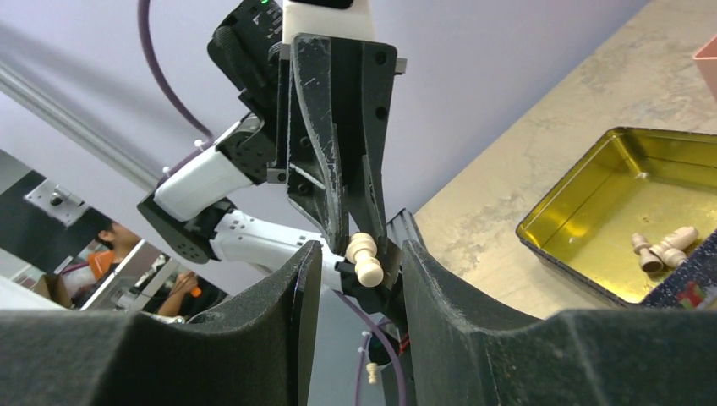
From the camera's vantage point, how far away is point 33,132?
69.7 cm

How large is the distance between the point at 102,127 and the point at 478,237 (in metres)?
0.700

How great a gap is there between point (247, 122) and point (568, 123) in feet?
1.610

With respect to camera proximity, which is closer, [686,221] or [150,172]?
[686,221]

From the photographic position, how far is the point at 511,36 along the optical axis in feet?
2.148

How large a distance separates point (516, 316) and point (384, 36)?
2.147 feet

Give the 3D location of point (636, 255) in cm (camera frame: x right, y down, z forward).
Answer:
(26.5, 4.5, 35.6)

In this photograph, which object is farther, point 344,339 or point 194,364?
point 344,339

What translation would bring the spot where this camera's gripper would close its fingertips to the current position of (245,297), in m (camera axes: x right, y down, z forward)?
(-0.028, 0.006, -0.061)

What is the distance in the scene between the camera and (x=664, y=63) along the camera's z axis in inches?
19.73

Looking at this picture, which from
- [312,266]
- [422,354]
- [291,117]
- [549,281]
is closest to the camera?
[422,354]

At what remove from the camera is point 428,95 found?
691 millimetres

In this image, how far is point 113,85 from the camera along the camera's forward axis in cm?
64.3

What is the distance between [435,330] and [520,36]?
717mm

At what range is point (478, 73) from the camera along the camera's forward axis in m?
0.679

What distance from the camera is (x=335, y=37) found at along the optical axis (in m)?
0.209

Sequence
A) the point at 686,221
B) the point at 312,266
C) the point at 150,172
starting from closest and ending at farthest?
the point at 312,266 → the point at 686,221 → the point at 150,172

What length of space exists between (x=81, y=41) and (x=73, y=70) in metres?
0.054

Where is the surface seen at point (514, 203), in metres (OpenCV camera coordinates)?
(0.223, -0.009, 0.550)

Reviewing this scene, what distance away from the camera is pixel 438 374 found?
3.00 inches

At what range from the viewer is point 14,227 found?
0.945 m

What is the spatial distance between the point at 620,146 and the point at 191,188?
0.506m

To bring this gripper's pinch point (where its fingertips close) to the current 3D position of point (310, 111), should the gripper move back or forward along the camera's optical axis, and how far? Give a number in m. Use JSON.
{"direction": "forward", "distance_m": 0.050}

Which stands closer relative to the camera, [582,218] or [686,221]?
[686,221]

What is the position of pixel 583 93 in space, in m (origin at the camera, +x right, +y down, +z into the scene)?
(0.355, -0.188, 0.592)

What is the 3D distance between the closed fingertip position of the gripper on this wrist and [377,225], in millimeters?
37

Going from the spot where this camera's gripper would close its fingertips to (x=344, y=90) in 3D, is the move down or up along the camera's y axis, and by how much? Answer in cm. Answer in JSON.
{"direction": "up", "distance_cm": 8.7}
